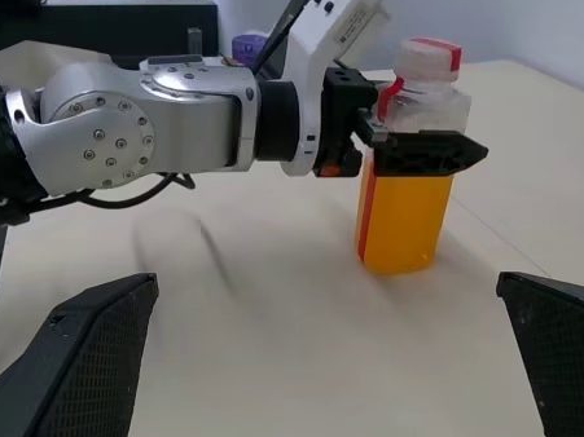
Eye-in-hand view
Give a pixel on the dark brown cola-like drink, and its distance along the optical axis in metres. No dark brown cola-like drink in view, so I can't say.
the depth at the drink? Around 0.347 m.
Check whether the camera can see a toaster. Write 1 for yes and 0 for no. 0
